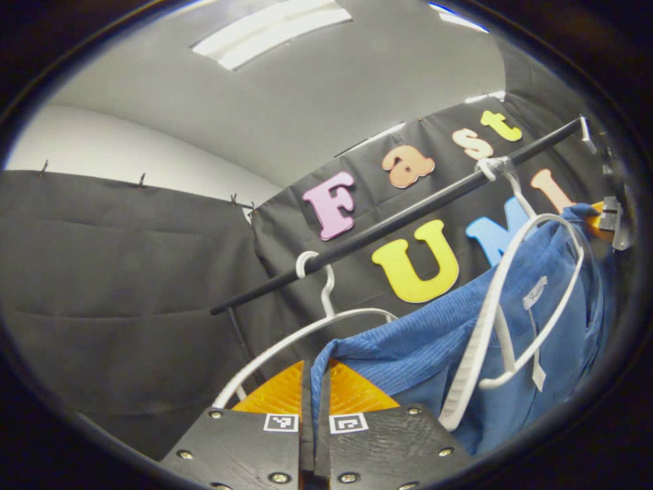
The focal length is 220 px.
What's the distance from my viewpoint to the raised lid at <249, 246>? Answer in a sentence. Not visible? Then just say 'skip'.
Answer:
skip
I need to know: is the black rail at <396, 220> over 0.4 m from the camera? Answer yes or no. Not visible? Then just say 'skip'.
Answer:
no
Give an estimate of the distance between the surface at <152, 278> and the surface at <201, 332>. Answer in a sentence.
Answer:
A straight line from the surface at <152, 278> to the surface at <201, 332> would be 0.305 m long.
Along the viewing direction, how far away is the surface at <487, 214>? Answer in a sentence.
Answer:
The range from the camera to the surface at <487, 214> is 0.688 m.
